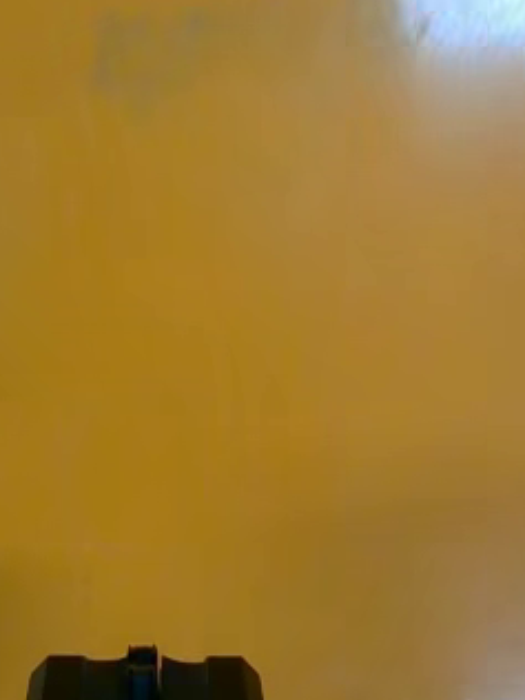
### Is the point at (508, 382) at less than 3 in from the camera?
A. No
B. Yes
A.

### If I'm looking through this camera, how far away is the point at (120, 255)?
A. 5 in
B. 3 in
A.

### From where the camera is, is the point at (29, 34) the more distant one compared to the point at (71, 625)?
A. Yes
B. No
B.

